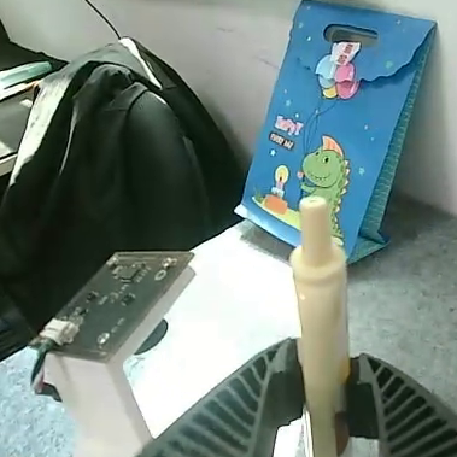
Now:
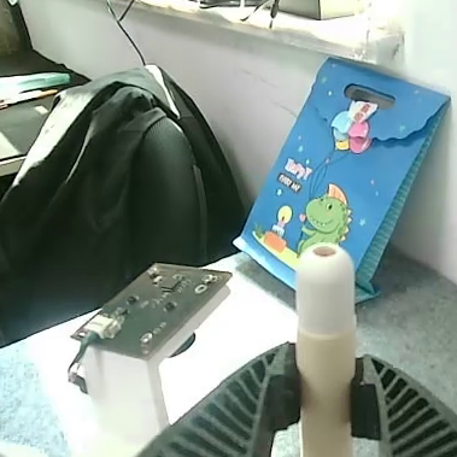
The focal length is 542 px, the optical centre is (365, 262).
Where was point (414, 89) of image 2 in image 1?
[396, 20]
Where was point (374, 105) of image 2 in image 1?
[356, 44]
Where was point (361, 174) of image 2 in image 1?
[353, 120]
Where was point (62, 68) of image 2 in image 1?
[41, 56]
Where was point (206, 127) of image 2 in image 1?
[191, 95]
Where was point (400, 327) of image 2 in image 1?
[415, 274]
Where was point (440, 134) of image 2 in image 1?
[431, 65]
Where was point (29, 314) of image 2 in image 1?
[50, 309]
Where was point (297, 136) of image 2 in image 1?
[282, 90]
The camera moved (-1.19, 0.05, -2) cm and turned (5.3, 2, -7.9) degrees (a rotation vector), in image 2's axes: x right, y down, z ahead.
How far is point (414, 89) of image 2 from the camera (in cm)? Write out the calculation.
Match in image 1: (396, 20)
Lens distortion: small
With the camera's turn undone = (396, 20) rotated by (-5.3, -2, 7.9) degrees = (405, 83)
Disparity in x = 405 - 414 = -9 px, too small to triangulate
Depth ≈ 61.0 cm
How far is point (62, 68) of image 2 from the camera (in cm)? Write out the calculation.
Match in image 1: (41, 56)
Lens distortion: small
With the camera's turn undone = (41, 56) rotated by (-5.3, -2, 7.9) degrees = (54, 65)
Disparity in x = 54 - 62 = -8 px, too small to triangulate
Depth ≈ 161.9 cm
